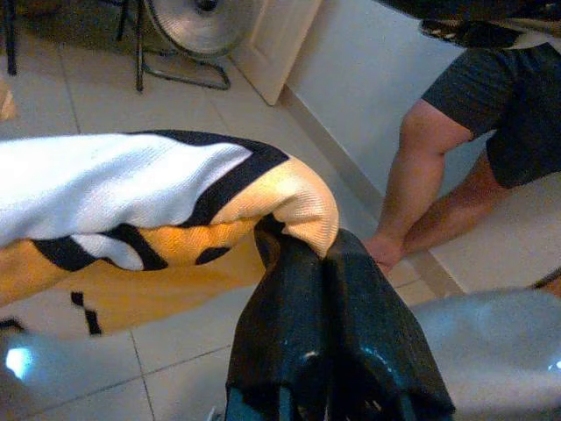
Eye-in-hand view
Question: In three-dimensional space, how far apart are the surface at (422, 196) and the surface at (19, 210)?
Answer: 34.0 inches.

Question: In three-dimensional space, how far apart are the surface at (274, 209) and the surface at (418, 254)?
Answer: 45.0 inches.

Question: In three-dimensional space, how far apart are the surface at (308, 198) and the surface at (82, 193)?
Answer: 1.8 inches.

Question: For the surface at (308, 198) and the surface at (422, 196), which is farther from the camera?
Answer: The surface at (422, 196).

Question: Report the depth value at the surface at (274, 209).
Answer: 3.1 inches.

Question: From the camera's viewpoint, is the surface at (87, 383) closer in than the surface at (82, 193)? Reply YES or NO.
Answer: NO.

